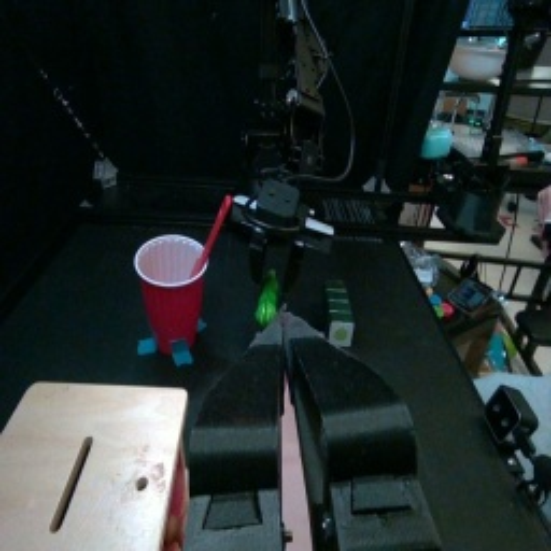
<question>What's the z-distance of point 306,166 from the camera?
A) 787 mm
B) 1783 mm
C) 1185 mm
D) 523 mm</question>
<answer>D) 523 mm</answer>
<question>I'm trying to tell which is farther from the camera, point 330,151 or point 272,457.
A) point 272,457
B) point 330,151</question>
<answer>B) point 330,151</answer>
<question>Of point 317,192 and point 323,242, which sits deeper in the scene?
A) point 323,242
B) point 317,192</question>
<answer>B) point 317,192</answer>
